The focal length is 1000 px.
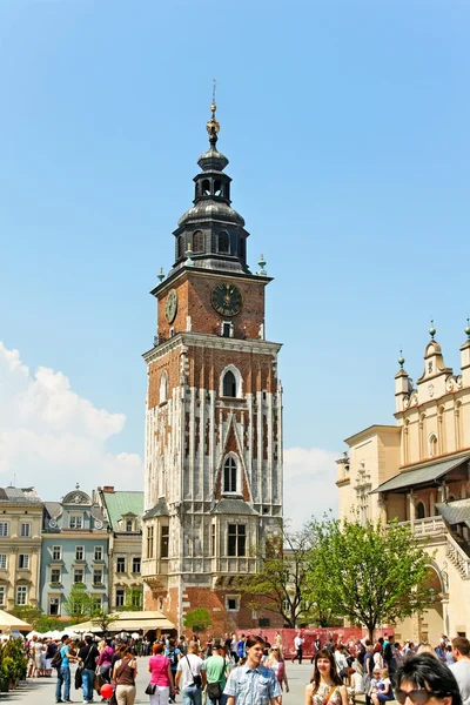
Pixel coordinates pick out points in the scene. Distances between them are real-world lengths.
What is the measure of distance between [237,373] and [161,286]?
8.62 meters

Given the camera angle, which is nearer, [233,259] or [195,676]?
[195,676]

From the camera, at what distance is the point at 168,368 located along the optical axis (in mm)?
64938

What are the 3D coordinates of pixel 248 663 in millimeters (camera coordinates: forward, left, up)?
(11211, -151, -3471)

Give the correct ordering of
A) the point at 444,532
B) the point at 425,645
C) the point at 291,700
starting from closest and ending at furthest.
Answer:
the point at 425,645 → the point at 291,700 → the point at 444,532

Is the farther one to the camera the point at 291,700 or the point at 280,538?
the point at 280,538

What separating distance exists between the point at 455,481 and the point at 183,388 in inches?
794

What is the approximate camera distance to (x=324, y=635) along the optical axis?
4700cm

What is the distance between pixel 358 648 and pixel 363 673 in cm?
568

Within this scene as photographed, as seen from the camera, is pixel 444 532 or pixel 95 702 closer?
pixel 95 702

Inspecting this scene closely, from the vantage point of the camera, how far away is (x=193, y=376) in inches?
2464

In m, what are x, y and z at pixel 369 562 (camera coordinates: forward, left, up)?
(43.59, -5.84, -9.11)

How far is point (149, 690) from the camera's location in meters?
17.7

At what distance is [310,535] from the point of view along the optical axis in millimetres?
61438

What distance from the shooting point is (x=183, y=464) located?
60.9 metres

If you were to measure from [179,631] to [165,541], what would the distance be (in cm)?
613

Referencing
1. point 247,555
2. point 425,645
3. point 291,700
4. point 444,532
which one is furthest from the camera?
point 247,555

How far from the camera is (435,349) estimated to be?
5147 centimetres

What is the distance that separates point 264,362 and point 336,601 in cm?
2434

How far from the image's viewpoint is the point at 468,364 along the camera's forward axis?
159 ft

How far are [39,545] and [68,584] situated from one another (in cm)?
386

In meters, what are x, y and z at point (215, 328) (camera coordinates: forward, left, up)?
(64.44, 1.24, 1.55)

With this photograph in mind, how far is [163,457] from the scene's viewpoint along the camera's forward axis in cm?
6381
